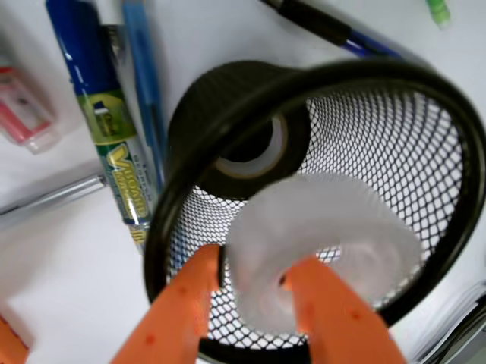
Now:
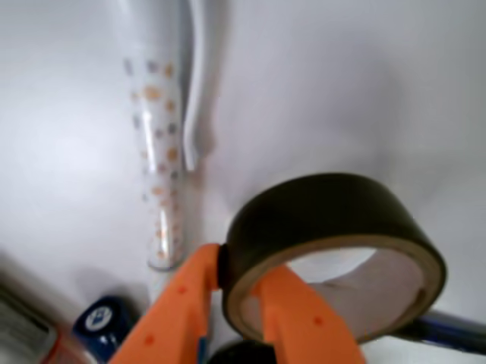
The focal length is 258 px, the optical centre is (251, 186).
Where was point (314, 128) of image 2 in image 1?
out of view
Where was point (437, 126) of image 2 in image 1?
out of view
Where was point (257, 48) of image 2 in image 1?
out of view
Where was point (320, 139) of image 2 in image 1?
out of view
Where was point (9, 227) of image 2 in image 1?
out of view
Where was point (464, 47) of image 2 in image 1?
out of view
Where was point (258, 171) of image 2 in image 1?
out of view
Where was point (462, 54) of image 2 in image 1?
out of view
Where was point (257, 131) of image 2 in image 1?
out of view
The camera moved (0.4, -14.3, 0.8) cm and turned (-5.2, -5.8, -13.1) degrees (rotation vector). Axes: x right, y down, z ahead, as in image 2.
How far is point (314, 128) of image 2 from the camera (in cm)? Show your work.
Same point in image 1: out of view, so can't triangulate
Estimated depth ~ 6.2 cm
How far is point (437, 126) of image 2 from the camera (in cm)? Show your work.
Same point in image 1: out of view, so can't triangulate
Estimated depth ~ 6.3 cm
